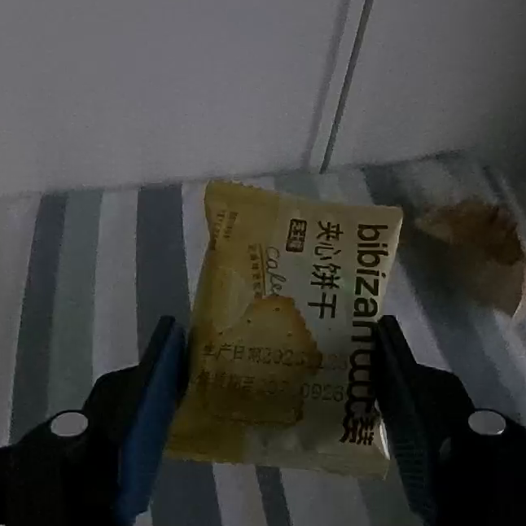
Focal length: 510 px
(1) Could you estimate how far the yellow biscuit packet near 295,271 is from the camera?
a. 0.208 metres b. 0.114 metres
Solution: b
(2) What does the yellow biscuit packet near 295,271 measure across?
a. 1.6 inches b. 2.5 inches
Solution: a
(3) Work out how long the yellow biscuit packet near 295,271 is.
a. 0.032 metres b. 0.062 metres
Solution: b
